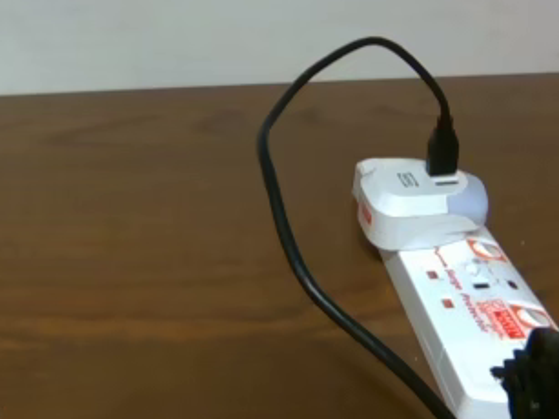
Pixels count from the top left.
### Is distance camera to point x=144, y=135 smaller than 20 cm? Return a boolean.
false

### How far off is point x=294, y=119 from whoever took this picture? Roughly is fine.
about 53 cm

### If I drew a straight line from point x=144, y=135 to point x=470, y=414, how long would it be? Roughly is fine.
about 34 cm

